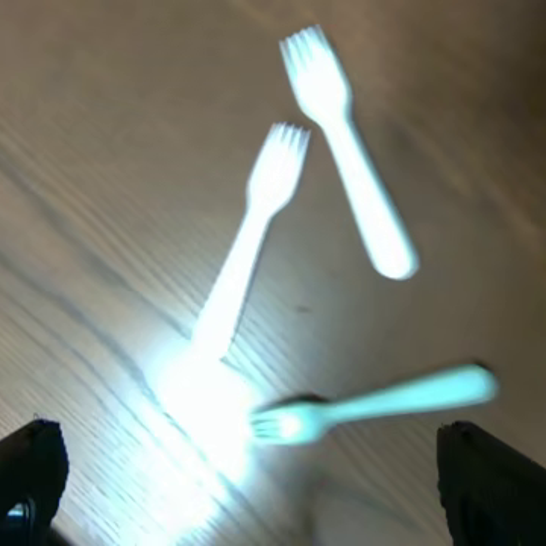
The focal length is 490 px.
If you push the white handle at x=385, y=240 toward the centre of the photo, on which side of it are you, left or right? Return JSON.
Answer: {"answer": "right"}
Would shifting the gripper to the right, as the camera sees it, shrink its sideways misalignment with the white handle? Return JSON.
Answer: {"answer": "yes"}
